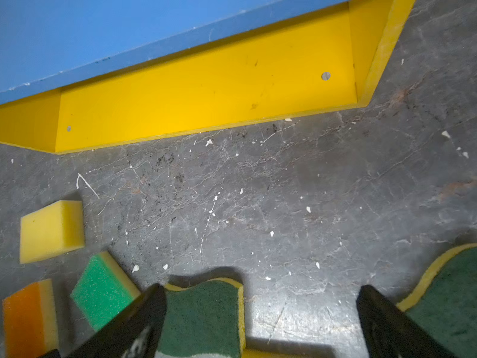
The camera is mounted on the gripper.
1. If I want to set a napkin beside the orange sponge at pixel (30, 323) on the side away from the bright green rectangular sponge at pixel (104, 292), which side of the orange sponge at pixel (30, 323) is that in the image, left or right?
left
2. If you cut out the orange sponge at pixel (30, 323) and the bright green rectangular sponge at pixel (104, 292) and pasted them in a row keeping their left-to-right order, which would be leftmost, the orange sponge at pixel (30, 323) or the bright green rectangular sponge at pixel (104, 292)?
the orange sponge
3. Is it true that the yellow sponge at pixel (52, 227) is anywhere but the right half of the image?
yes
